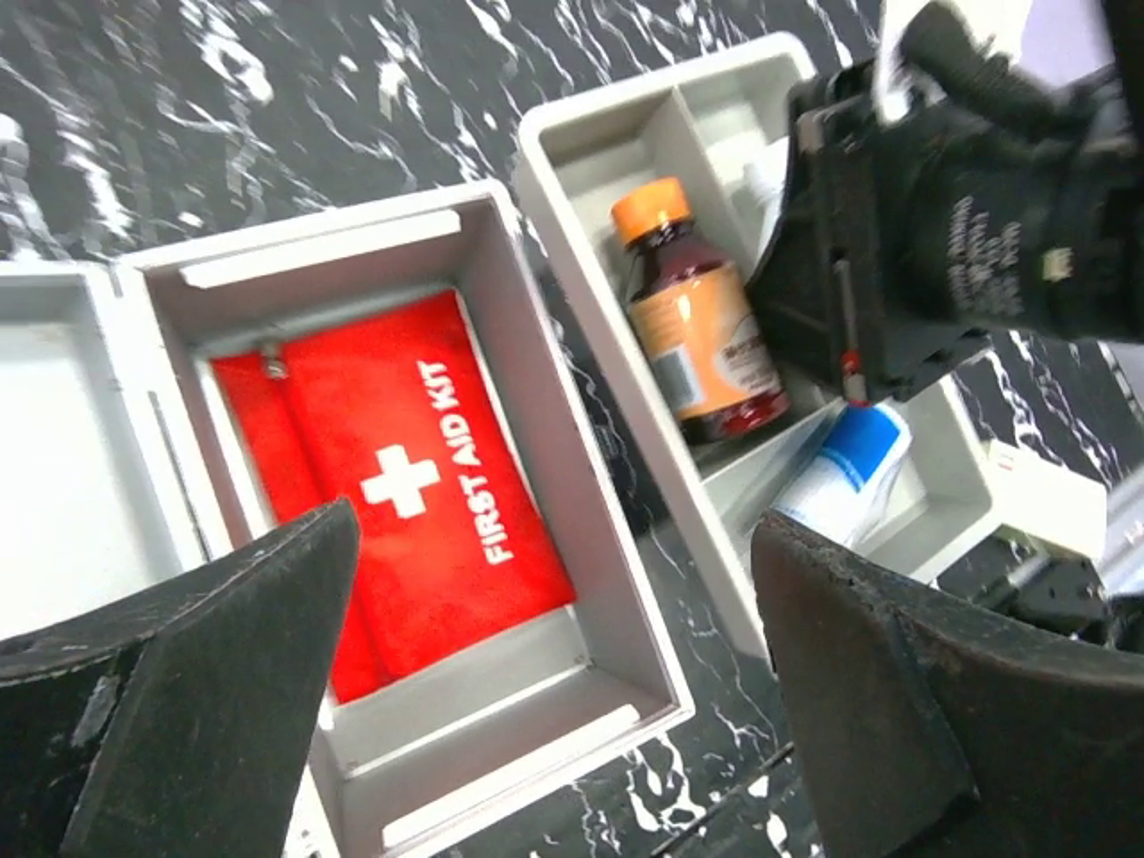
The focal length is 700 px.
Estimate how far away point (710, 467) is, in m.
0.28
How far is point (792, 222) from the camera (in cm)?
23.2
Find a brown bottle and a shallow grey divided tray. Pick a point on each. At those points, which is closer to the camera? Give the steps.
Brown bottle: pixel (689, 308), depth ≈ 25.9 cm
Shallow grey divided tray: pixel (633, 124), depth ≈ 29.7 cm
Depths: 25.9 < 29.7
Closer: brown bottle
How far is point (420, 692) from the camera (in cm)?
38.0
